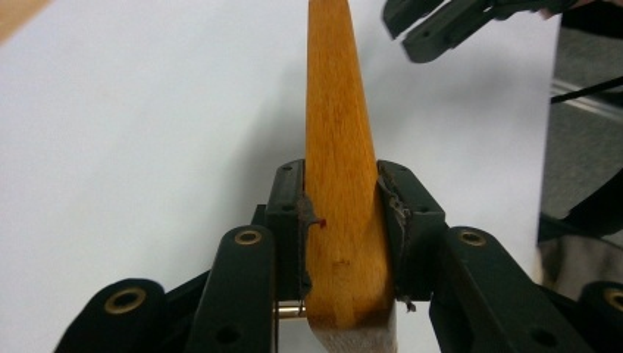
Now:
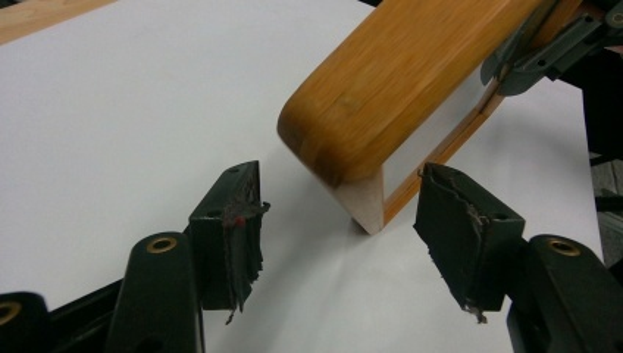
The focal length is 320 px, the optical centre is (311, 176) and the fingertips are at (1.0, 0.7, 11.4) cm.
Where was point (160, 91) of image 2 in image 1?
[102, 113]
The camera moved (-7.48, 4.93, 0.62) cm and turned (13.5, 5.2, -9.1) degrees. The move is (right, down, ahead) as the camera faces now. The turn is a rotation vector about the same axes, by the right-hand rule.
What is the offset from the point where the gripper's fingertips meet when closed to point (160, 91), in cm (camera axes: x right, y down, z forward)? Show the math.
Same point in image 1: (102, 113)
Lens distortion: small
Without the rotation = (102, 113) rotated by (-13.5, -5.2, 9.1) degrees = (73, 152)
Shift in x = 73 - 160 = -87 px
Pixels from centre = 73 - 311 = -238 px
Depth = (focal length · move right - pixels from centre · move ahead) / shift = (320 · (-7.48) - (-238) · 0.62) / (-87) = (-2393.6 - (-147.56)) / (-87) = -2246.04 / (-87) = 25.8 cm
Right of the camera = (x - centre x) · depth / focal length = (160 - 311) · 25.8 / 320 = -12.2 cm
Down from the camera = (y - centre y) · depth / focal length = (91 - 176) · 25.8 / 320 = -6.9 cm
From the fingertips = (right, down, depth) - fingertips = (-12.2, -6.9, 25.8) - (1.0, 0.7, 11.4) = (-13.2, -7.6, 14.4) cm
Between the fingers? no
